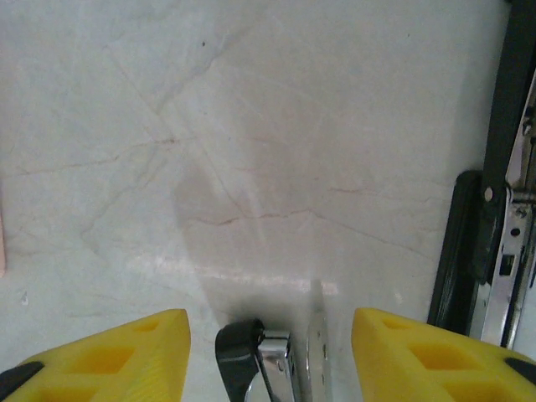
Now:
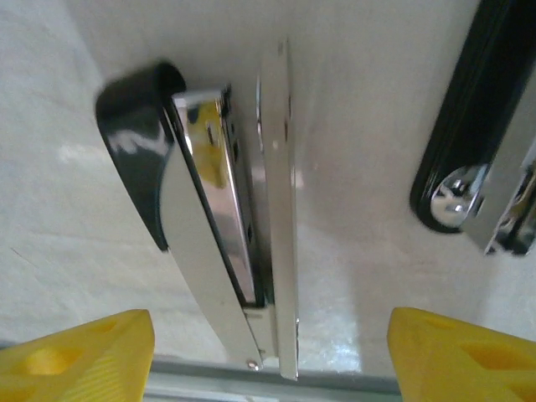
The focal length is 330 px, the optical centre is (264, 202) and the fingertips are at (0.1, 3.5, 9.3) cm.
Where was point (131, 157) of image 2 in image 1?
[231, 373]
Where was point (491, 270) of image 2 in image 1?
out of view
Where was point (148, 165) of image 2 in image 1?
[241, 380]
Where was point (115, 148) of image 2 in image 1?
[224, 368]
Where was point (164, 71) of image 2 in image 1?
[254, 325]
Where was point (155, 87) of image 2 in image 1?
[250, 337]
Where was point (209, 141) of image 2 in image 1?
[278, 369]
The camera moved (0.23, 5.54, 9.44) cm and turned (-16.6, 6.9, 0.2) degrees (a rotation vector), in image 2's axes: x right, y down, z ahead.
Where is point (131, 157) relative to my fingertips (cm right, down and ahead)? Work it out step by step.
Same point in image 1: (231, 373)
Lens distortion: small
Corrected for the turn = (231, 373) rotated by (16.6, -6.9, -0.2) degrees = (196, 267)
Disparity in y = 267 - 157 = 110 px
Pixels from centre = 267 - 202 = 65 px
Depth = (focal length * move down - pixels from centre * move ahead) / disparity = (330 * 5.54 - 65 * 9.44) / 110 = (1828.2 - 613.6) / 110 = 1214.6 / 110 = 11.0 cm
Right of the camera = (x - centre x) * depth / focal length = (131 - 264) * 11.0 / 330 = -4.4 cm
Down from the camera = (y - centre y) * depth / focal length = (157 - 202) * 11.0 / 330 = -1.5 cm
Offset = (right, down, depth) - fingertips = (-4.4, -1.5, 11.0) - (0.1, 3.5, 9.3) = (-4.5, -5.0, 1.7) cm
Would the fingertips close on that exact spot? no
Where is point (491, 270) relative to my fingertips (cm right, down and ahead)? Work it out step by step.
Same point in image 1: out of view, so can't triangulate
Depth ~ 16.2 cm
Right of the camera ~ 11.3 cm
Down from the camera ~ 3.4 cm
Offset = (right, down, depth) - fingertips = (11.3, 3.4, 16.2) - (0.1, 3.5, 9.3) = (11.2, -0.1, 6.9) cm
Would the fingertips close on that exact spot? no
